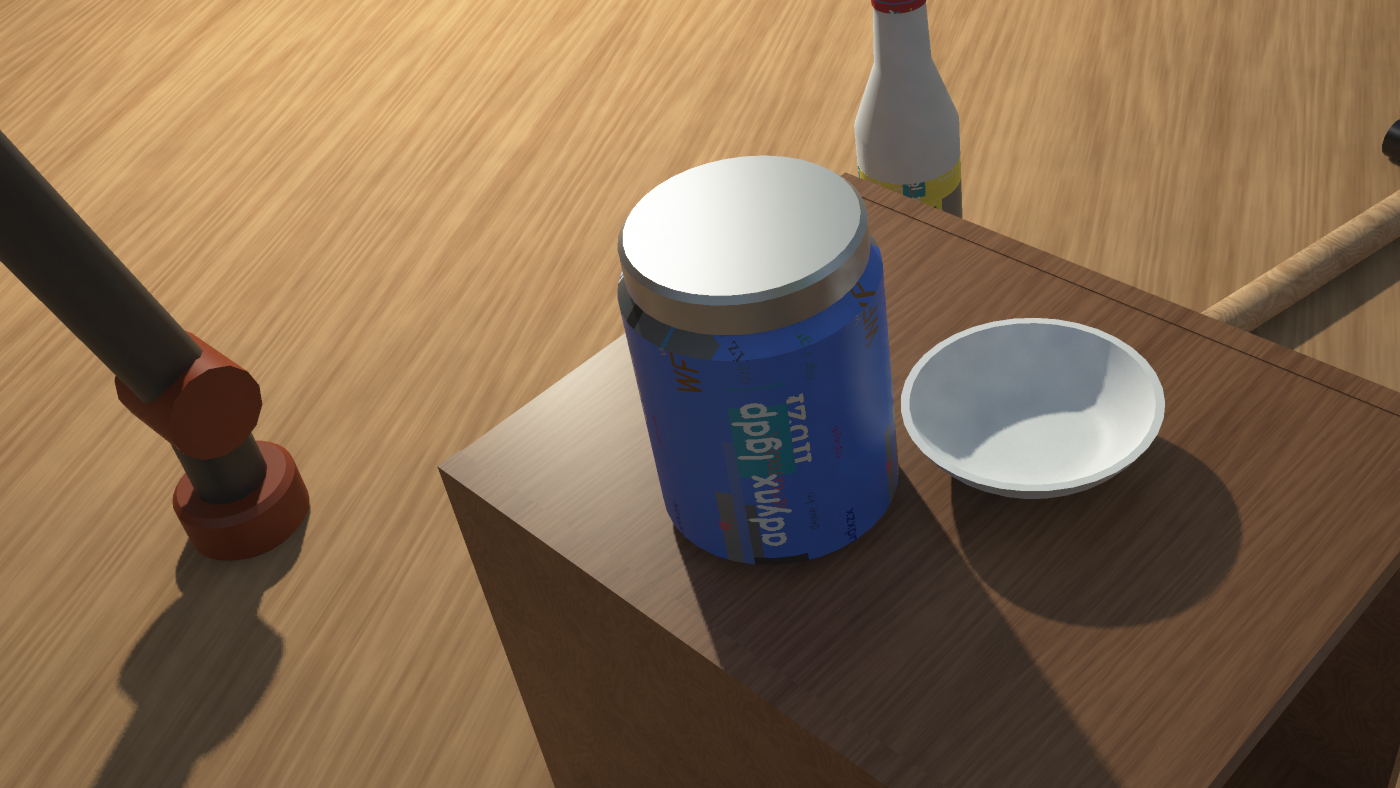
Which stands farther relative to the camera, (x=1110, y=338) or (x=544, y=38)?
(x=544, y=38)

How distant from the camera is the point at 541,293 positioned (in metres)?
1.008

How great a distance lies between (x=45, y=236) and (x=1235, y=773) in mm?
599

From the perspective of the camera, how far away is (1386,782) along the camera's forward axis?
61.2 centimetres

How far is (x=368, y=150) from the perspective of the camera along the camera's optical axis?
1.189m

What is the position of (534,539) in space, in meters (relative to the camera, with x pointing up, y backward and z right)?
(-0.052, -0.521, -0.059)

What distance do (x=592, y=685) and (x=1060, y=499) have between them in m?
0.193

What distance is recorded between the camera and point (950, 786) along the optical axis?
42.0 centimetres

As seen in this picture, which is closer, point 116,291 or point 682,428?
point 682,428

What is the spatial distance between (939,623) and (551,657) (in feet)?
0.600

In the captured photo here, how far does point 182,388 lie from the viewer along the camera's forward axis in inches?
30.44

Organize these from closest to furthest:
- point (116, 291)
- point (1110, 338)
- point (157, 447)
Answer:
point (1110, 338) → point (116, 291) → point (157, 447)

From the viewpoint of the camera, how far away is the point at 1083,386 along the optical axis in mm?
525

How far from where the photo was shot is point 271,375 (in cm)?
98.2

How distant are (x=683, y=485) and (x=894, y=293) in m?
0.159

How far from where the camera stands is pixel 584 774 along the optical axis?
0.644 metres

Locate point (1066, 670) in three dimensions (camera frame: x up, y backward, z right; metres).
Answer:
(-0.084, -0.444, 0.111)

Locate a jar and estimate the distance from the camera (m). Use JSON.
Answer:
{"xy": [761, 356], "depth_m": 0.426}
